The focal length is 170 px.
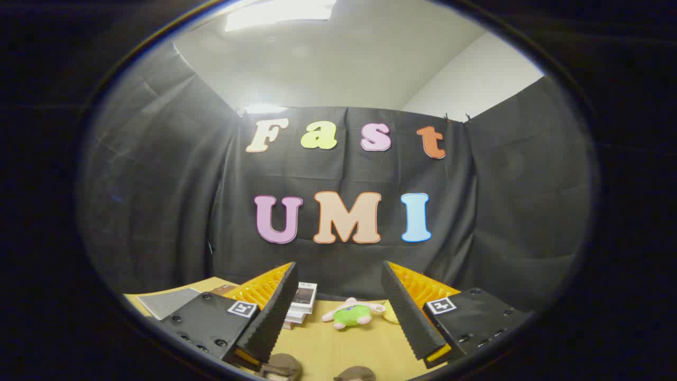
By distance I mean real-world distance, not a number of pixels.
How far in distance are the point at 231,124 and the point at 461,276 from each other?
207.9cm

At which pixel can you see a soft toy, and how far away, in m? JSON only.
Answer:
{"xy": [351, 313], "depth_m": 0.459}

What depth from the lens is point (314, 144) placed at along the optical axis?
1.12m

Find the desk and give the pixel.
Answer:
[344,346]

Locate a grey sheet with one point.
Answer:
(166, 301)

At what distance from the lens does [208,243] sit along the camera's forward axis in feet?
2.82

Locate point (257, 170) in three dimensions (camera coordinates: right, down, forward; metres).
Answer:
(-0.587, -0.211, 1.090)

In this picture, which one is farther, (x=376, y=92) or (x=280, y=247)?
(x=376, y=92)

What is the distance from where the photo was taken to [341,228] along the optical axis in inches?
37.12

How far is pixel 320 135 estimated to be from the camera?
1.14 metres

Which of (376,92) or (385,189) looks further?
(376,92)

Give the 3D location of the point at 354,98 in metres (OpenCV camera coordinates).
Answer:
(0.181, -1.714, 2.236)

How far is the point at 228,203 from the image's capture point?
1.00m

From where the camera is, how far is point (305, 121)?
1.20 meters

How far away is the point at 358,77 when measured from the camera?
5.850 feet

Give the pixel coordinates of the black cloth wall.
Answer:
[519,212]

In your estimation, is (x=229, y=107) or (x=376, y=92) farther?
(x=376, y=92)

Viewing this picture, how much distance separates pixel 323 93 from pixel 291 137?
155.5 cm

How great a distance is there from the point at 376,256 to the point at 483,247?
637mm

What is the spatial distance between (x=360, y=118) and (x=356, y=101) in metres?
1.52

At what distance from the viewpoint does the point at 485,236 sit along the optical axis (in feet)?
2.31
